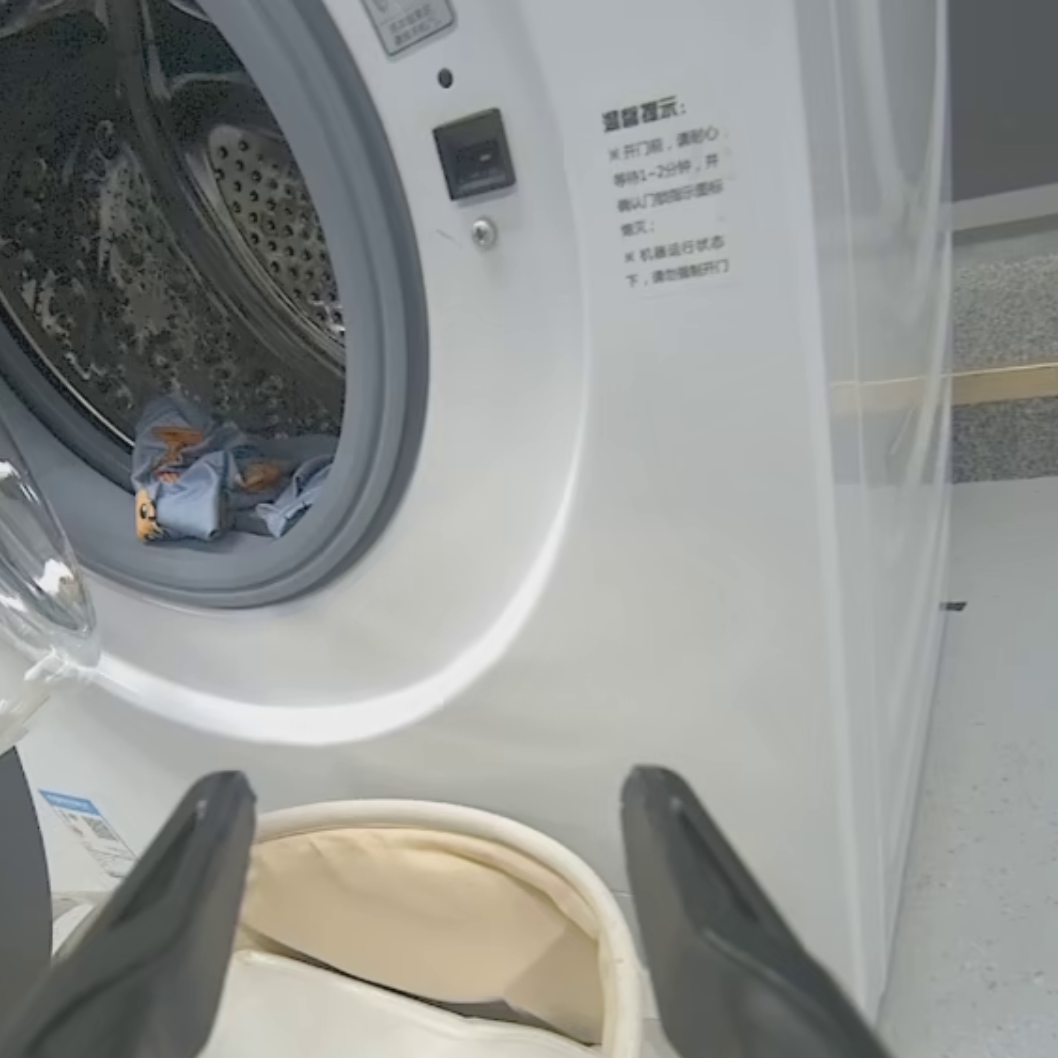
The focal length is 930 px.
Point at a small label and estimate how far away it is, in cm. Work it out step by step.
Location: (664, 145)
Edge pixels: (607, 200), (730, 186)
Size in pixels = √((730 - 607)² + (200 - 186)²) = 124 px
True size ≈ 3.3 cm
Depth = focal length · true size / size in pixels = 930 · 3.3 / 124 = 24.8 cm
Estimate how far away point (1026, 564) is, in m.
0.766
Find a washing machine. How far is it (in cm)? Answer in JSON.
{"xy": [506, 235], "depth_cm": 29.5}
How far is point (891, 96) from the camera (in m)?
0.339
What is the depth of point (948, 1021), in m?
0.507
